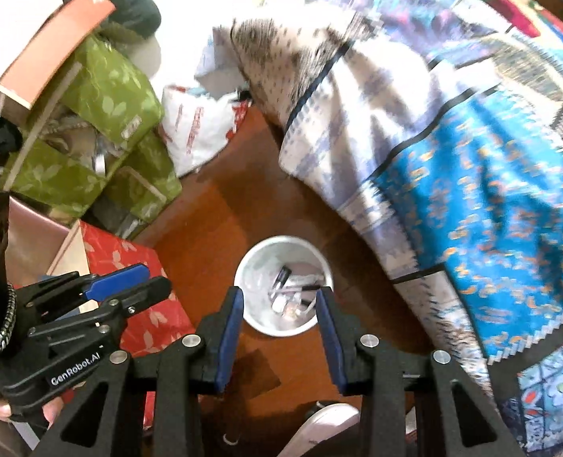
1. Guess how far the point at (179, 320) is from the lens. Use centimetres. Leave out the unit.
61.2
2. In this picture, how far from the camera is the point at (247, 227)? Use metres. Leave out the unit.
0.709
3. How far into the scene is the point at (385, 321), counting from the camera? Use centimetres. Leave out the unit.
52.9
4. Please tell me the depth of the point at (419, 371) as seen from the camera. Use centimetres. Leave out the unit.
6.3
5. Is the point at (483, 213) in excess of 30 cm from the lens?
No.
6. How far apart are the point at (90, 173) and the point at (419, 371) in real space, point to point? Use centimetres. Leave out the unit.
68.3
